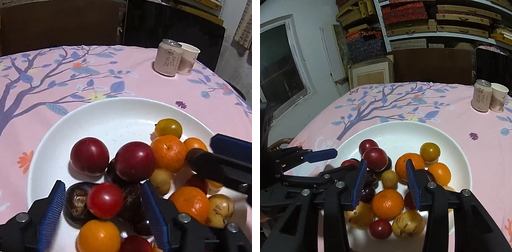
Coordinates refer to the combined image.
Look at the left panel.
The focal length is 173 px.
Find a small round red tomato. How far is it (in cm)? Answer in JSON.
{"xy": [105, 200], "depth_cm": 12.7}
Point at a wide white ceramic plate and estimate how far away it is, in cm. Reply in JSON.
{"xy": [120, 119], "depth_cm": 24.6}
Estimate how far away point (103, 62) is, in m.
0.411
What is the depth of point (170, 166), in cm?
17.7
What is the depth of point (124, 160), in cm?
14.7
